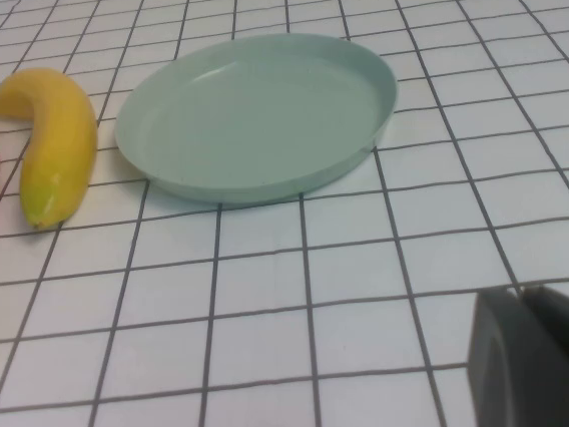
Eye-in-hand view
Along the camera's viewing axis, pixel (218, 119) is 0.397 m out.
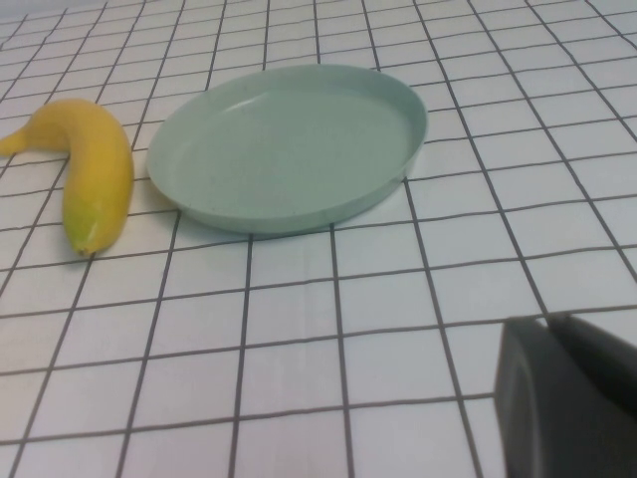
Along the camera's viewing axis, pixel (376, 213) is 0.336 m out.
